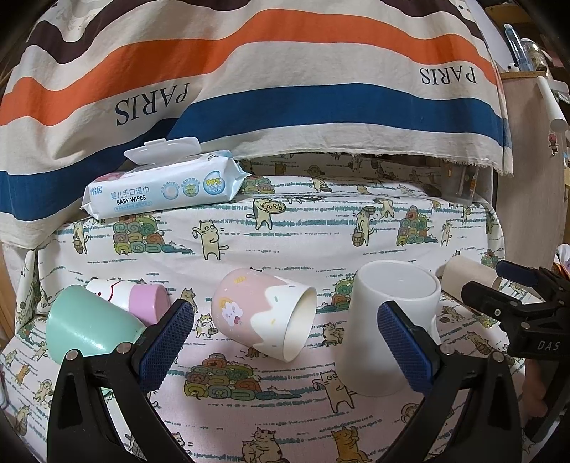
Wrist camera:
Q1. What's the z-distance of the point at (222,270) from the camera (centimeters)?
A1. 26.6

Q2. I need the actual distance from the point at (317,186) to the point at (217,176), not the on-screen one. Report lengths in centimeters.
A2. 17.8

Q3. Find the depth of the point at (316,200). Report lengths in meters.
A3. 0.269

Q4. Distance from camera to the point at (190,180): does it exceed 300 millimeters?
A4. No.

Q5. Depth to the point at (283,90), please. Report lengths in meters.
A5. 0.265

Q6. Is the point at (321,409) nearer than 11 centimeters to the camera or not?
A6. No.

